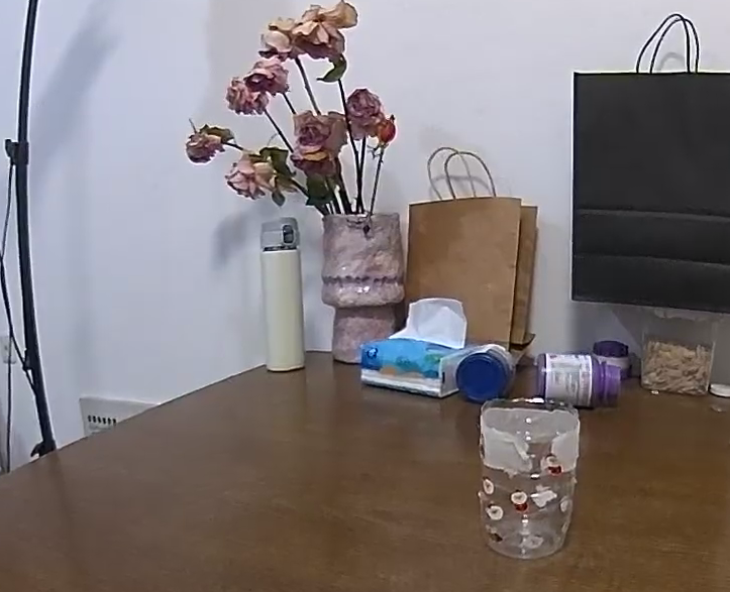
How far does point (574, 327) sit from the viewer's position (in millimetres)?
926

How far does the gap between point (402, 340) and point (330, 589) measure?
1.680 ft

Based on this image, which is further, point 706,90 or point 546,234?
point 546,234

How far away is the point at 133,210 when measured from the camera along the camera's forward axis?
1.346m

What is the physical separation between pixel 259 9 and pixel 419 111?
427mm

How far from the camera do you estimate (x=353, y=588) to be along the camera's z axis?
34.6cm

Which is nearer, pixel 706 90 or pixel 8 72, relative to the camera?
pixel 706 90

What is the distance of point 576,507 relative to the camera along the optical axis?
44.1 centimetres

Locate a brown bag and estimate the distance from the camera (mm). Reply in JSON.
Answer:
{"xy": [474, 261], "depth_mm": 912}

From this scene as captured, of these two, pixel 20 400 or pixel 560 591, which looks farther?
pixel 20 400

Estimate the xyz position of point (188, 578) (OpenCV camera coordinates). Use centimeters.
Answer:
(-12.1, 17.6, 36.4)

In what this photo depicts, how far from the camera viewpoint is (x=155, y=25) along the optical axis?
127.6cm

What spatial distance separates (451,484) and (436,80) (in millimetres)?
718

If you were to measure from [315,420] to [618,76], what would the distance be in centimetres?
59.3

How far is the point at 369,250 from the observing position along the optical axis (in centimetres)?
95.9

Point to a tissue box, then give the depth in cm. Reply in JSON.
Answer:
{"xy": [413, 367], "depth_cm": 78.6}

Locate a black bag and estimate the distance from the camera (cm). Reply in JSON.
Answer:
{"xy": [667, 196], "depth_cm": 72.7}

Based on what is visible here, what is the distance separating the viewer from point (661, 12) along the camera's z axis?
0.807 m

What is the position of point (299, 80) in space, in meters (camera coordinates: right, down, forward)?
(-0.128, -0.404, 1.099)

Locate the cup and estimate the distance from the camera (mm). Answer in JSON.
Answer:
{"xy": [529, 478], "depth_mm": 353}

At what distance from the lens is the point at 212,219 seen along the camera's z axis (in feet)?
4.063
